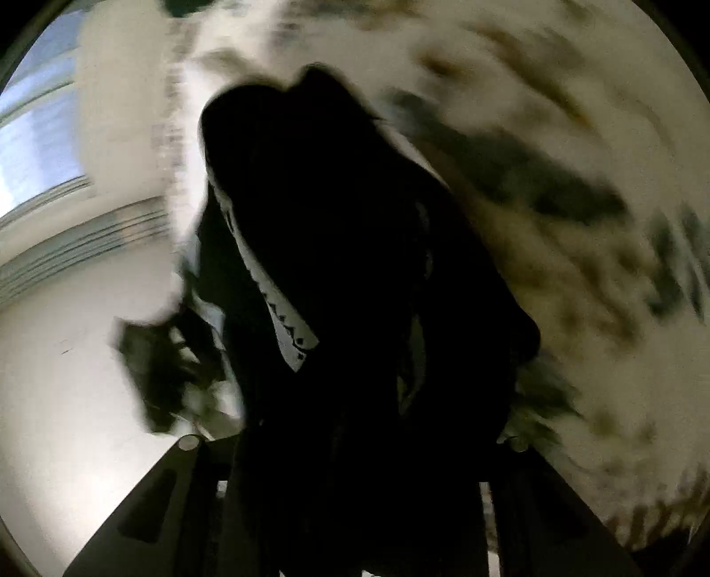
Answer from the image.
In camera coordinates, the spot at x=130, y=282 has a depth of 122.9 cm.
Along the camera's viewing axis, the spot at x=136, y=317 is 118.6 cm out.
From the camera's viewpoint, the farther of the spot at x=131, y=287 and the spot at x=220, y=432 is the spot at x=131, y=287.
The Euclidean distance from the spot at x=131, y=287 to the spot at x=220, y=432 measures 166.1 cm.
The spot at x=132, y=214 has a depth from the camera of 111.0 cm.
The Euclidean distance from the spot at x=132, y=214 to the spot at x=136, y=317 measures 59.8 cm.
